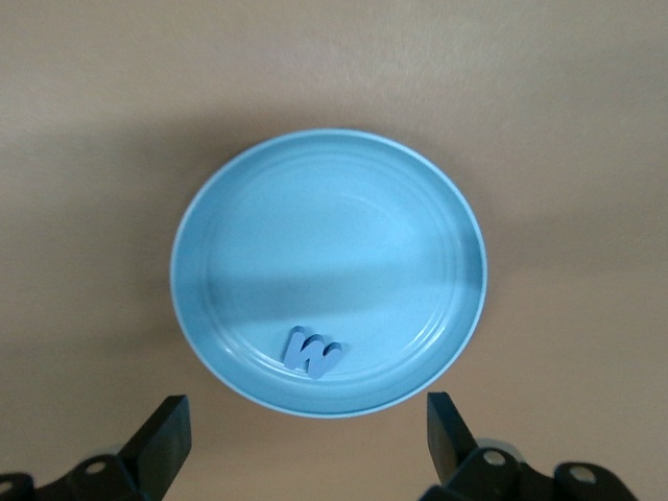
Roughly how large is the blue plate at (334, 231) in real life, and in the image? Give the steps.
True span ≈ 19.6 cm
Opposite edges: (170, 273), (486, 273)
Span in the image = 486 - 170 = 316 px
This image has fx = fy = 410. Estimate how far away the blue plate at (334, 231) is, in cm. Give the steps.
Distance from the camera = focal length × true span / span in the image = 410 × 19.6 / 316 = 25.4 cm
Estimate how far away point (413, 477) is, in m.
0.346
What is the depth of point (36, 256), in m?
0.266
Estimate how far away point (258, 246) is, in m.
0.262
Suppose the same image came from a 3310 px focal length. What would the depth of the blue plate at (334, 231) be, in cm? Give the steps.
Distance from the camera = focal length × true span / span in the image = 3310 × 19.6 / 316 = 205.3 cm
